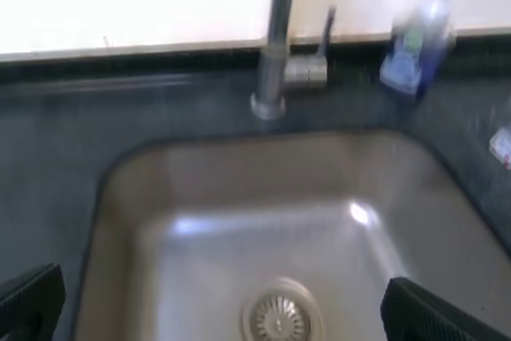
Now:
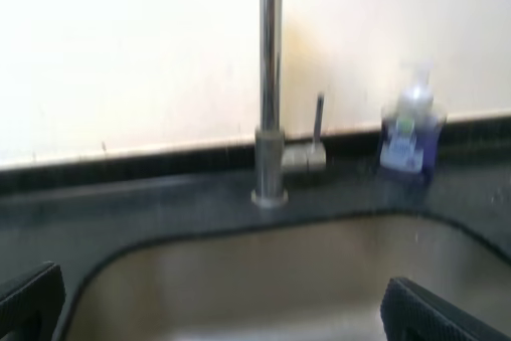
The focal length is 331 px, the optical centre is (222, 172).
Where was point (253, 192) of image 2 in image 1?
[253, 98]
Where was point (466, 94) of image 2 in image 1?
[488, 3]
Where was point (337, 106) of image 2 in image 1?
[350, 9]
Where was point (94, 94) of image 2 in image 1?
out of view
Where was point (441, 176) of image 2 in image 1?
[432, 92]
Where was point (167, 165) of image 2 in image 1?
[170, 62]
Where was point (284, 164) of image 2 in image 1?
[286, 78]
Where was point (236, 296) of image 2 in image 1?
[231, 192]
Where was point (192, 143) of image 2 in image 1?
[196, 40]
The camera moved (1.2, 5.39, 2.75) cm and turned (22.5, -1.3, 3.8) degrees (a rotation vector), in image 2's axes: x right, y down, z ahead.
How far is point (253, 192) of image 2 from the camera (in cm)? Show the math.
Match in image 1: (253, 98)
Lens distortion: small
Without the rotation = (253, 98) rotated by (-22.5, 1.3, -3.8) degrees = (260, 228)
Shift in y = 228 − 192 = 36 px
Pixels from centre = 228 − 172 = 56 px
Depth = (focal length × move down − pixels from centre × move ahead) ÷ shift = (331 × 5.39 − 56 × 2.75) ÷ 36 = (1784.09 − 154) ÷ 36 = 1630.09 ÷ 36 = 45.3 cm
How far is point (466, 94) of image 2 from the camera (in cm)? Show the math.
Match in image 1: (488, 3)
Lens distortion: small
Without the rotation = (488, 3) rotated by (-22.5, 1.3, -3.8) degrees = (462, 129)
Shift in y = 129 − 94 = 35 px
Pixels from centre = 129 − 172 = -43 px
Depth = (focal length × move down − pixels from centre × move ahead) ÷ shift = (331 × 5.39 − (-43) × 2.75) ÷ 35 = (1784.09 − (-118.25)) ÷ 35 = 1902.34 ÷ 35 = 54.4 cm
